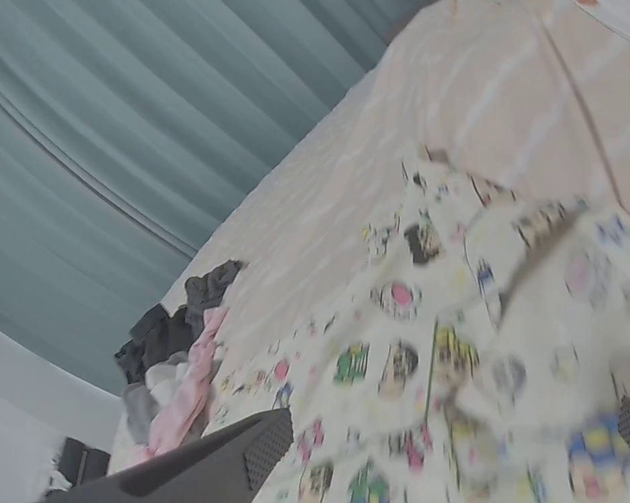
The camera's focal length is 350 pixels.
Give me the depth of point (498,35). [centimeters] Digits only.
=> 29.8
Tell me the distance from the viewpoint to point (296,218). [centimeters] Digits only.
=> 78.1
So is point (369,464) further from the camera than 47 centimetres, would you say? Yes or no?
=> no
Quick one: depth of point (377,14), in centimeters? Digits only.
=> 131.4
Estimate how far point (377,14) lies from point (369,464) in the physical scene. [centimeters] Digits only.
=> 159.1
